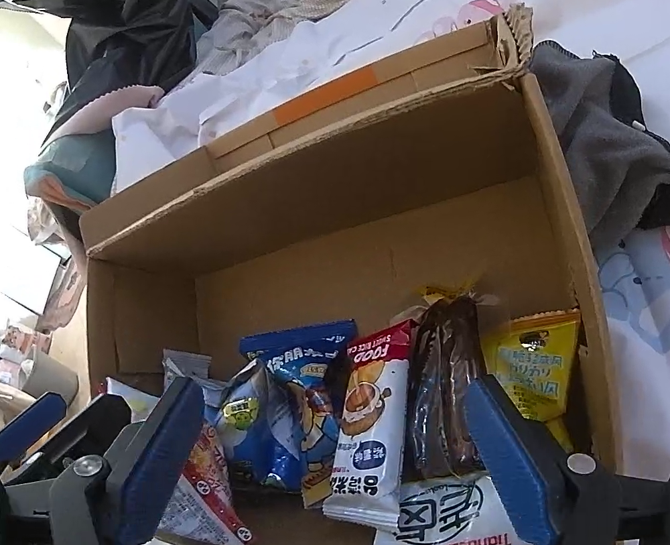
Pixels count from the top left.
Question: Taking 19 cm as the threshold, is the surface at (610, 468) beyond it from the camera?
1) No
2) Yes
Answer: 1

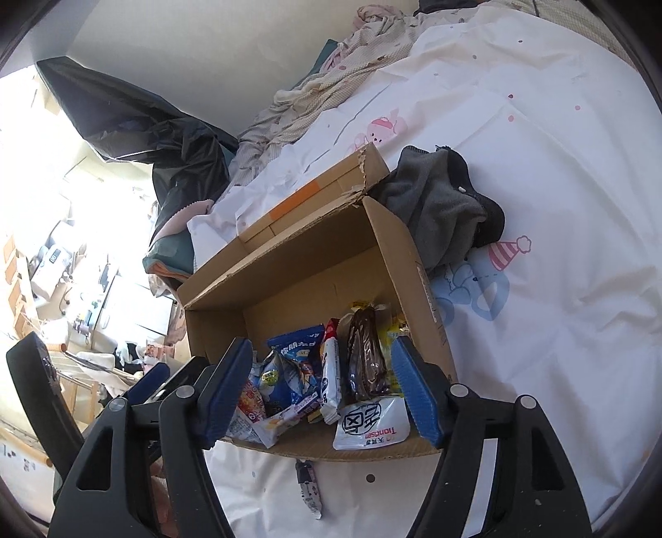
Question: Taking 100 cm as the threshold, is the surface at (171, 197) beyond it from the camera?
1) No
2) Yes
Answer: 1

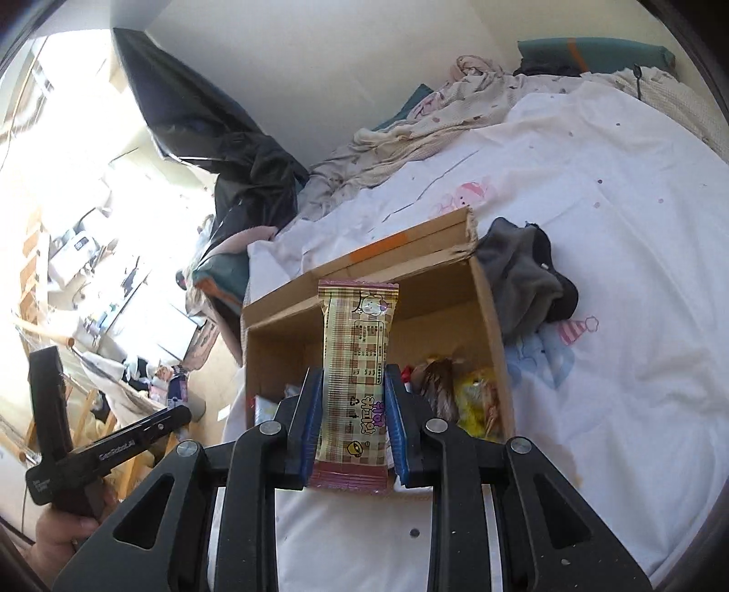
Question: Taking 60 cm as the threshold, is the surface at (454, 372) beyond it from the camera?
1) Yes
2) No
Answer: 2

